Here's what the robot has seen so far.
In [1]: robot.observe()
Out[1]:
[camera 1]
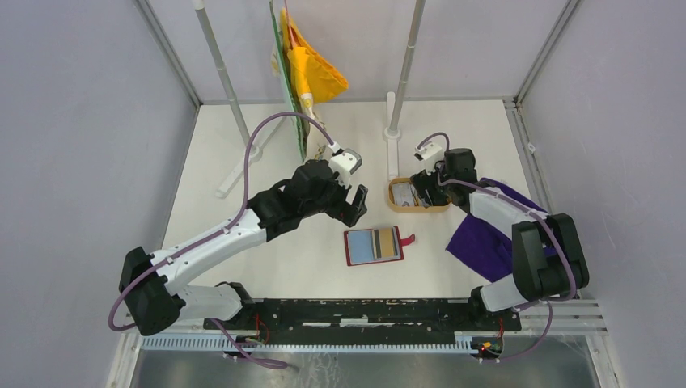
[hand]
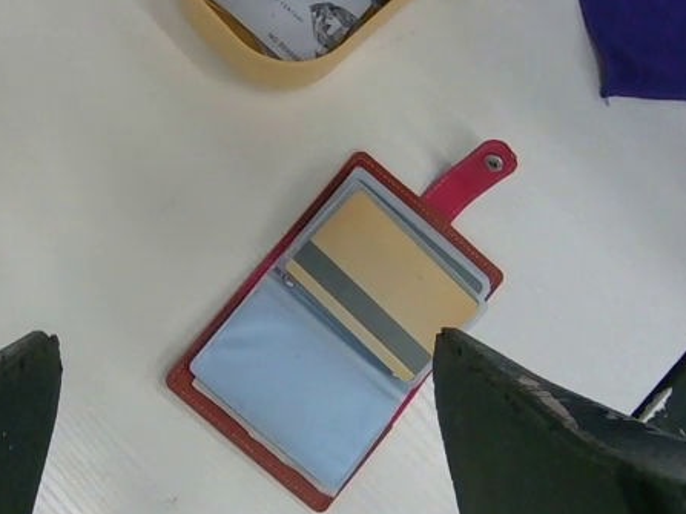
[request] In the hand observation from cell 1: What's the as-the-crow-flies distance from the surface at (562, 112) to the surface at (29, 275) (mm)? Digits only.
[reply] 300
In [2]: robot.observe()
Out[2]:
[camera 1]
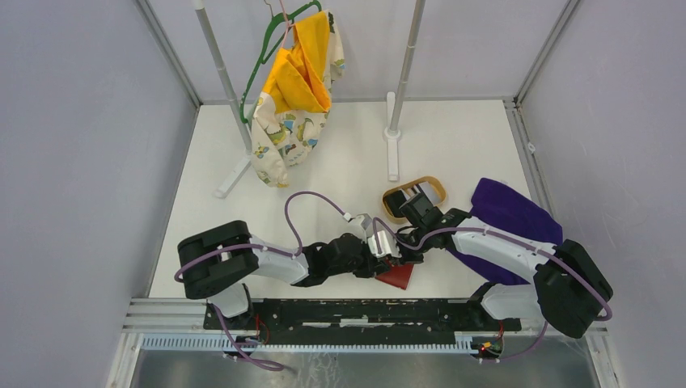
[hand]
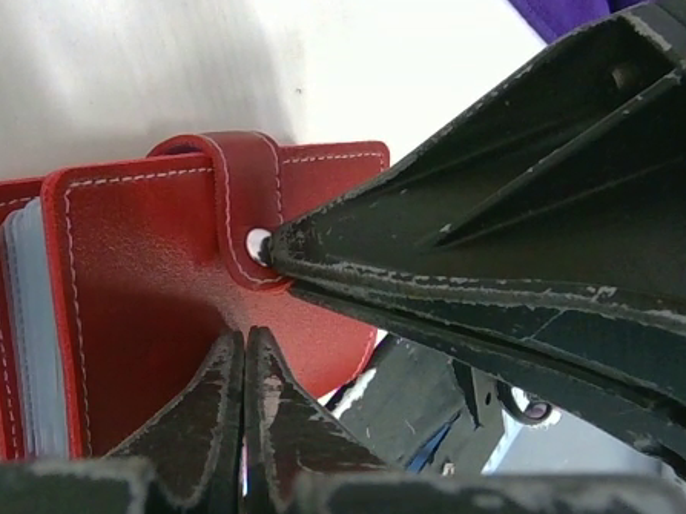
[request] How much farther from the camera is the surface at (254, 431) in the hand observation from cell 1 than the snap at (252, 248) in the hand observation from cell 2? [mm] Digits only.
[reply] 175
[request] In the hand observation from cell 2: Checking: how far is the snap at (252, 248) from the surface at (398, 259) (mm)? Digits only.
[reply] 35
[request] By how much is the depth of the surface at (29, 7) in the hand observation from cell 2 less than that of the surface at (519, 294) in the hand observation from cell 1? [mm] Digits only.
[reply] 249
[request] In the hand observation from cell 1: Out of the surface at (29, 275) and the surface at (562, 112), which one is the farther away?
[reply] surface at (562, 112)
